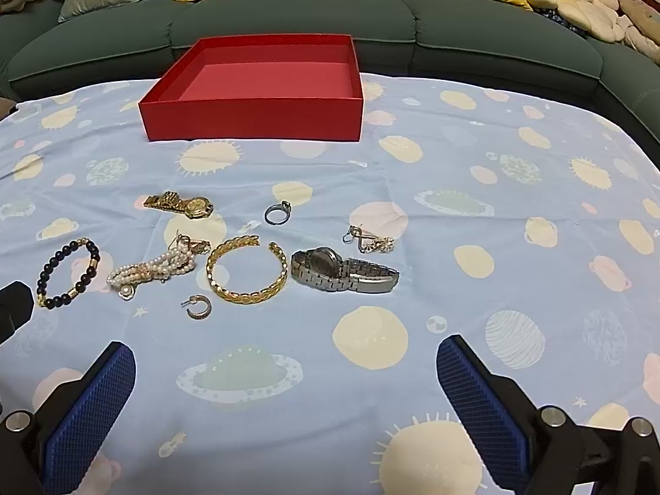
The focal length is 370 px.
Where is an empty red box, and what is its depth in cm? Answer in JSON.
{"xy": [253, 116], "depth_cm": 36.4}
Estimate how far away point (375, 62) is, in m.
0.945
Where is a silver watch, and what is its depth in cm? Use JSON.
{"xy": [343, 270], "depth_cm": 24.5}
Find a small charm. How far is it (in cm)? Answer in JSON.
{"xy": [370, 241], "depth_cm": 27.7}
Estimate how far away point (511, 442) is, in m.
0.060
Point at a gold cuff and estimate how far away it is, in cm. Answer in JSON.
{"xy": [247, 270], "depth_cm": 26.6}
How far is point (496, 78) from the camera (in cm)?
88.8
